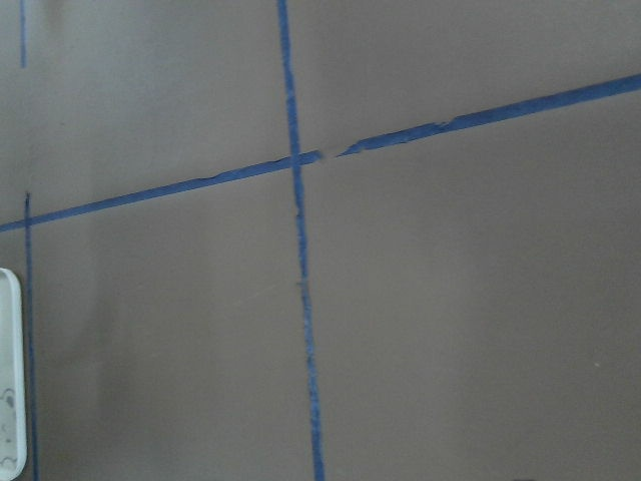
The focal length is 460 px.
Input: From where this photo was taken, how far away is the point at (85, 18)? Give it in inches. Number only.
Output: 19.2
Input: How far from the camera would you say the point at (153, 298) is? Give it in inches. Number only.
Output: 17.3
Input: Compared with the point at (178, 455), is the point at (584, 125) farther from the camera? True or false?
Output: False
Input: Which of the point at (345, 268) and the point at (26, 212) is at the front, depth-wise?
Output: point at (345, 268)
